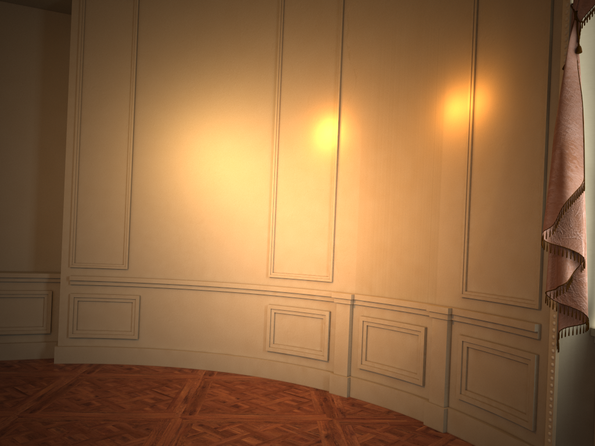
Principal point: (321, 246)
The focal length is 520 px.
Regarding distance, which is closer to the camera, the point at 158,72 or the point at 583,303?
the point at 583,303

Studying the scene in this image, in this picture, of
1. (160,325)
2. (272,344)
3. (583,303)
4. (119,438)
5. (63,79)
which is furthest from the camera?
(63,79)

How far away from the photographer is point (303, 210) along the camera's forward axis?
4821mm

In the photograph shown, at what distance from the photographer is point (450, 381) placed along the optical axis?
12.1ft

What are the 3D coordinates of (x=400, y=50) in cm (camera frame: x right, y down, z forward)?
(65, -160, 420)

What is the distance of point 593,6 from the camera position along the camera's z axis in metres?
2.73

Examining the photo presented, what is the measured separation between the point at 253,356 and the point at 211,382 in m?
0.50

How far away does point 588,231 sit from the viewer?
9.61 feet

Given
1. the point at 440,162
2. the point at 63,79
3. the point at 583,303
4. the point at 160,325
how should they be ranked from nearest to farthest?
the point at 583,303 < the point at 440,162 < the point at 160,325 < the point at 63,79

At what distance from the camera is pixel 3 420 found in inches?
140

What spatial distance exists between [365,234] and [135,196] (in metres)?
2.48

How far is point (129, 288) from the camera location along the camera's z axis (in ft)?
17.3

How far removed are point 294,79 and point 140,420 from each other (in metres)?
3.25

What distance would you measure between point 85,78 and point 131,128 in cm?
68

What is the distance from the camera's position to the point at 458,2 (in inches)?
148

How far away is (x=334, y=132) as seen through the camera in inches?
183

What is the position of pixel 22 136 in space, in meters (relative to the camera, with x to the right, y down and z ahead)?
(-3.19, -1.18, 5.51)

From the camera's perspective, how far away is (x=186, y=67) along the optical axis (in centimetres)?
525

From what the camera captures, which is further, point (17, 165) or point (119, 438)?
point (17, 165)

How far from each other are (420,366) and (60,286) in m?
3.85

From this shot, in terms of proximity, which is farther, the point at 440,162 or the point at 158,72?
the point at 158,72

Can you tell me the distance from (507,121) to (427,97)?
83 cm

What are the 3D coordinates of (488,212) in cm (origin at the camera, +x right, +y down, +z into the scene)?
(112, -23, 344)
